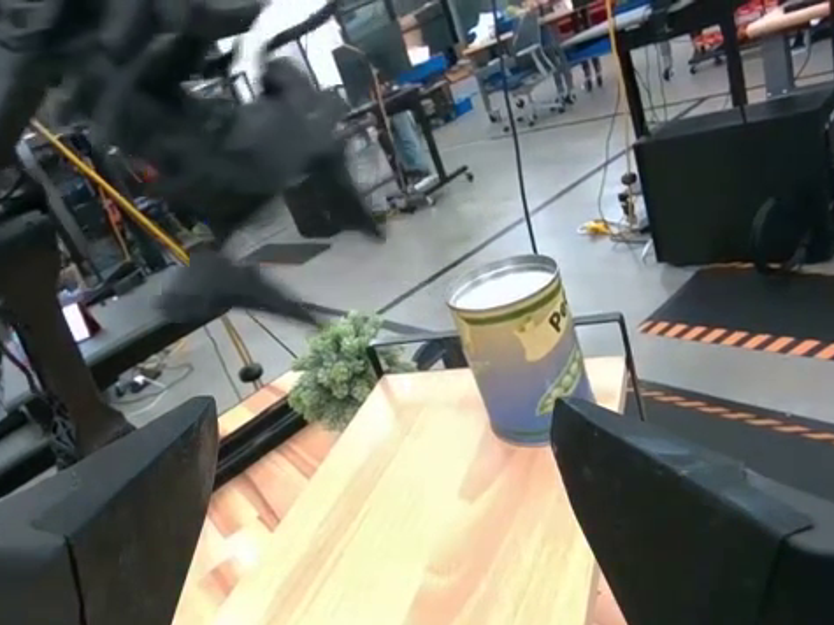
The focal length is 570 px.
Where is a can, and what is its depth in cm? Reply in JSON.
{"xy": [506, 301], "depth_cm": 30.9}
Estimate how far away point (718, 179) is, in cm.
207.7
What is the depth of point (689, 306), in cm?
210.3
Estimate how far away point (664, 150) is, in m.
2.166
